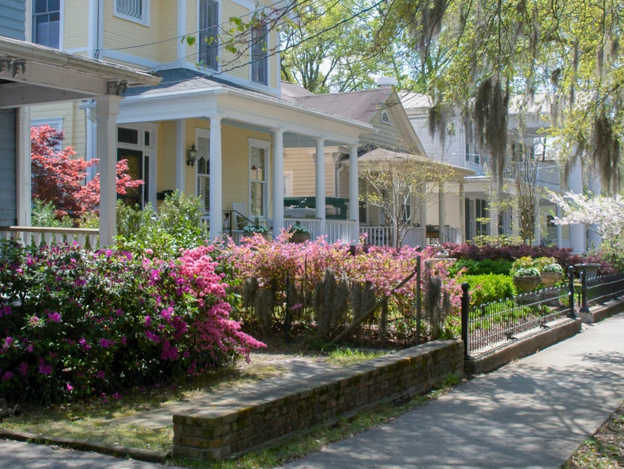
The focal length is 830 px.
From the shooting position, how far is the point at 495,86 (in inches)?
672

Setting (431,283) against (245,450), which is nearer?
(245,450)

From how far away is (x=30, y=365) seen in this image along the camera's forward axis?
25.4ft

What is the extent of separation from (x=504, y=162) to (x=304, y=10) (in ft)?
27.8

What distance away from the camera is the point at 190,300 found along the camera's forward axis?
8773 mm

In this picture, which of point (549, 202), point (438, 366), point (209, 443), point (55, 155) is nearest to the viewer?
point (209, 443)

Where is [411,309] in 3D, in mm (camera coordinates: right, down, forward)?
(1317, 985, 11012)

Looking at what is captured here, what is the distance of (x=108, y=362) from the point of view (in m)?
8.00

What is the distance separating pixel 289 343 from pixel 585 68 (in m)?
12.8

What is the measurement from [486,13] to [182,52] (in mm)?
8631

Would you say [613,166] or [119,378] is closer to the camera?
[119,378]

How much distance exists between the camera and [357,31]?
20.2m

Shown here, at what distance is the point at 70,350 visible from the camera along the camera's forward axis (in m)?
7.69

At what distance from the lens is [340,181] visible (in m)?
27.4

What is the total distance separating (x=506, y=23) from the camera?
1175 cm

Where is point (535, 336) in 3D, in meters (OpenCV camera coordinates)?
(3.36, 1.52, 12.54)

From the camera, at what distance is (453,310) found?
11175 millimetres

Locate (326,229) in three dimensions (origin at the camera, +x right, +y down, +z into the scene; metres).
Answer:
(0.36, -0.12, 20.30)

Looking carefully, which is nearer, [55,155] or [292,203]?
[55,155]

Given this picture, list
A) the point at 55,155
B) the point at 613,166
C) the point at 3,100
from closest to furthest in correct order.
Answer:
1. the point at 3,100
2. the point at 55,155
3. the point at 613,166

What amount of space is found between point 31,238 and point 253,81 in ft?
35.9

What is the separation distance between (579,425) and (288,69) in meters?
37.9

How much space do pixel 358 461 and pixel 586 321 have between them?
10929mm
